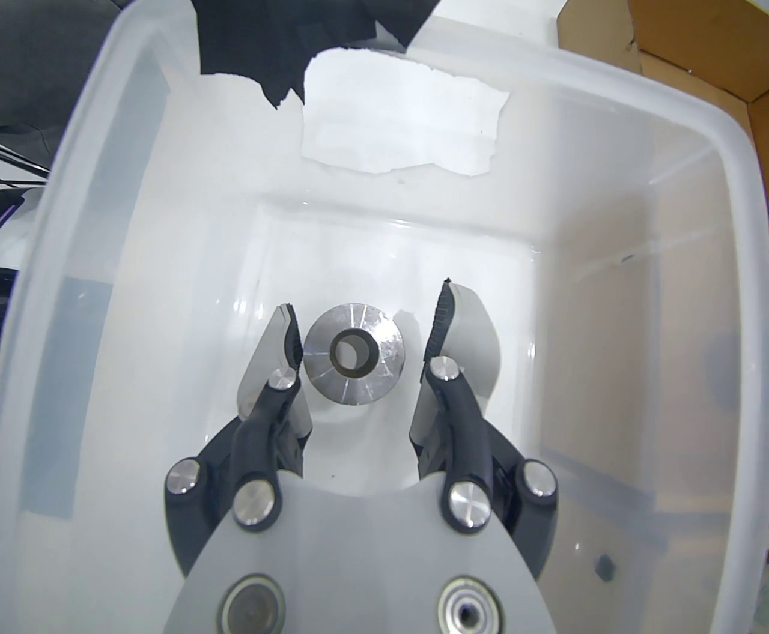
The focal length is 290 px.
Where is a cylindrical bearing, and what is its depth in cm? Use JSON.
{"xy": [353, 349], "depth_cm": 10.9}
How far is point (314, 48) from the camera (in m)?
0.081
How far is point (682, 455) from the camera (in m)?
0.084
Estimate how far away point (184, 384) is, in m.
0.144
